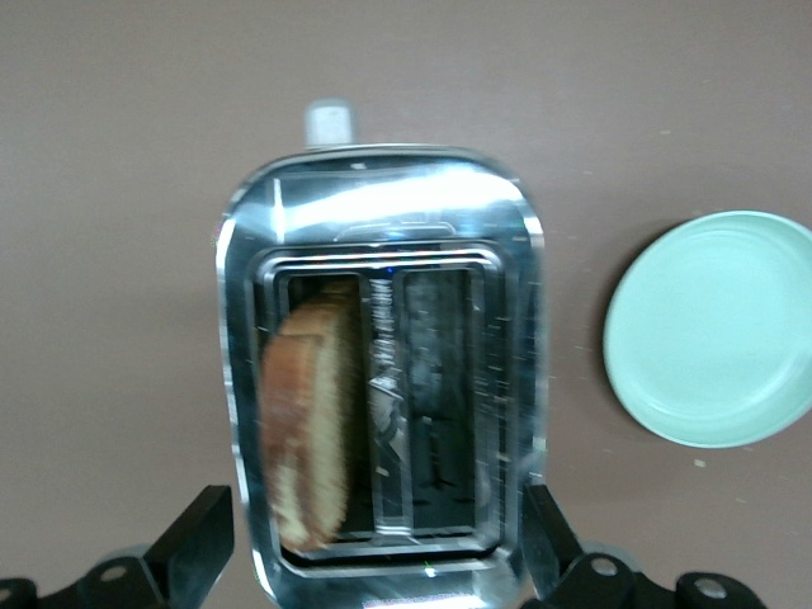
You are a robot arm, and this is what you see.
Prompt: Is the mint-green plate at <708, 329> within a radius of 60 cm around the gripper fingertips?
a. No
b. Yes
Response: b

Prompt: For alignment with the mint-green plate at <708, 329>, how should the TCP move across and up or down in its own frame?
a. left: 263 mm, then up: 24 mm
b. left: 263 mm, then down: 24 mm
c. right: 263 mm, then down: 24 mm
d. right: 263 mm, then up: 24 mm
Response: d

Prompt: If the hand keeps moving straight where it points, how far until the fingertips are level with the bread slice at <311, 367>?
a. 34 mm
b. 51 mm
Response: a

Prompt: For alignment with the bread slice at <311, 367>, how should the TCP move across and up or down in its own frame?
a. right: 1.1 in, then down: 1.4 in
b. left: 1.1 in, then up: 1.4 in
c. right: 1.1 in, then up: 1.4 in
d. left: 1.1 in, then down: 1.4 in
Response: b

